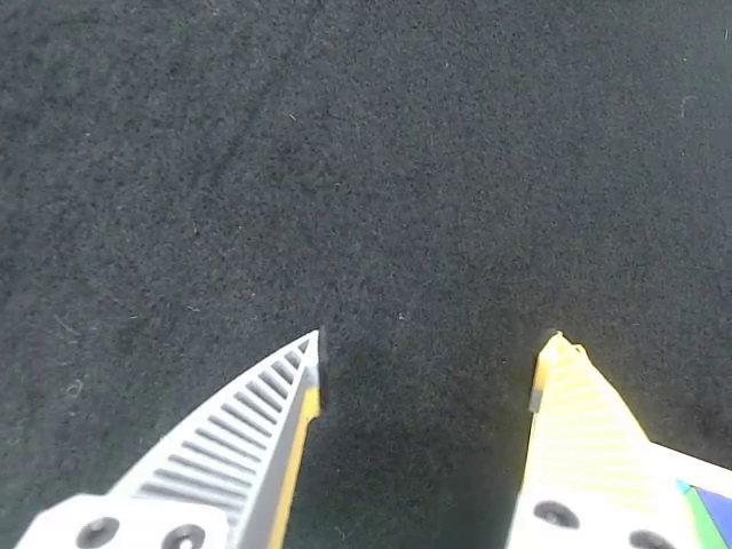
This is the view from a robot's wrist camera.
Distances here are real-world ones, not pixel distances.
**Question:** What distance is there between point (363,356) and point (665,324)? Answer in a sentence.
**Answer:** Point (665,324) lies at a distance from point (363,356) of about 12.9 centimeters.

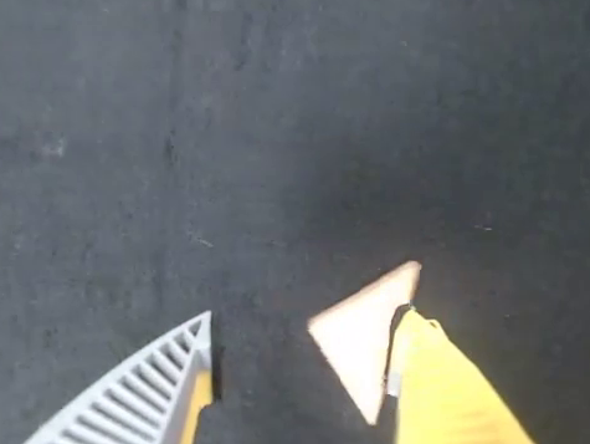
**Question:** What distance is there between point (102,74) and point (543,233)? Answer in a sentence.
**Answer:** Point (543,233) lies at a distance from point (102,74) of about 12.1 centimeters.

